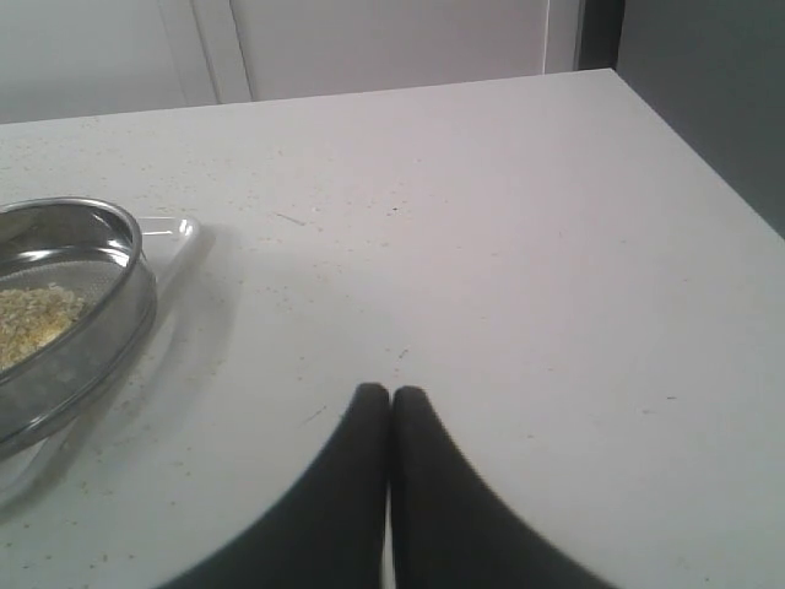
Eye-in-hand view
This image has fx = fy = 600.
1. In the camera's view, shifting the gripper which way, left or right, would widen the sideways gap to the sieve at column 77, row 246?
right
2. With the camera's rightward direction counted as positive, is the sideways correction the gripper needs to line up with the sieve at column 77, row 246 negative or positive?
negative
